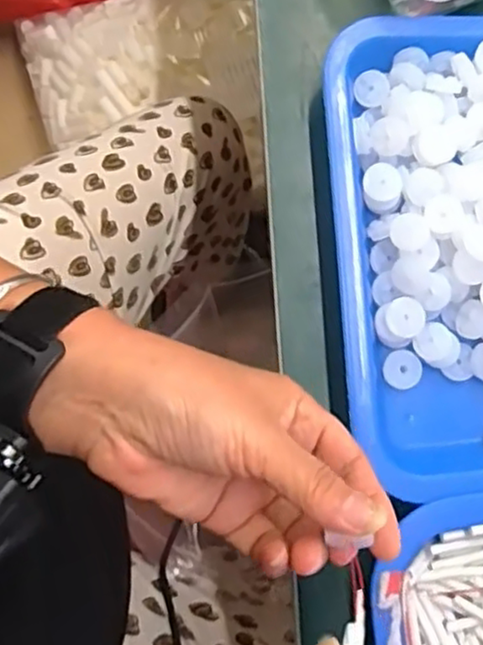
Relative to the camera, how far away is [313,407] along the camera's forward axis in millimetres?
300

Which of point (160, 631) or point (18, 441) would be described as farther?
point (160, 631)

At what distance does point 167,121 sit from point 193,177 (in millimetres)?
60

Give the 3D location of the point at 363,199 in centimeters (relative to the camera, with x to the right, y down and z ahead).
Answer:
(6.8, -6.9, 35.6)

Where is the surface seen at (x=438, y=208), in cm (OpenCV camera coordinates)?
(10.6, -6.1, 33.9)

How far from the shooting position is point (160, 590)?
1.774 ft

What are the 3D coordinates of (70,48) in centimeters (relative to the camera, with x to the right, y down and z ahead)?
(-24.2, -39.3, 94.1)

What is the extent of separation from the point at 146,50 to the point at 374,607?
2.618 feet

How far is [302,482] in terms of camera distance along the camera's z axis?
10.46 inches

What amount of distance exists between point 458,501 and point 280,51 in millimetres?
272

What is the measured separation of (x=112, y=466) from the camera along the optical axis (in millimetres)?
278

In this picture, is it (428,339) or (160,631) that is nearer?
(428,339)

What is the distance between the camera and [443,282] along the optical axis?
34.5cm

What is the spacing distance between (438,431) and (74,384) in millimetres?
196

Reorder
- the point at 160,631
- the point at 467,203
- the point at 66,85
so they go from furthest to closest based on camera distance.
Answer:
the point at 66,85 → the point at 160,631 → the point at 467,203

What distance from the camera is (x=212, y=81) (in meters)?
0.905

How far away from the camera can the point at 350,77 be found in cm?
36.3

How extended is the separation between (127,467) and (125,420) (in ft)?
0.068

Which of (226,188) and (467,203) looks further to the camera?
(226,188)

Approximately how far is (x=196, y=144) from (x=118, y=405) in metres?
0.400

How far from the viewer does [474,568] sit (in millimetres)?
342

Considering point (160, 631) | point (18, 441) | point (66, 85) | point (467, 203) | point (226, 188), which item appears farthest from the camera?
point (66, 85)

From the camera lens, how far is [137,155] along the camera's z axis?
1.932 feet
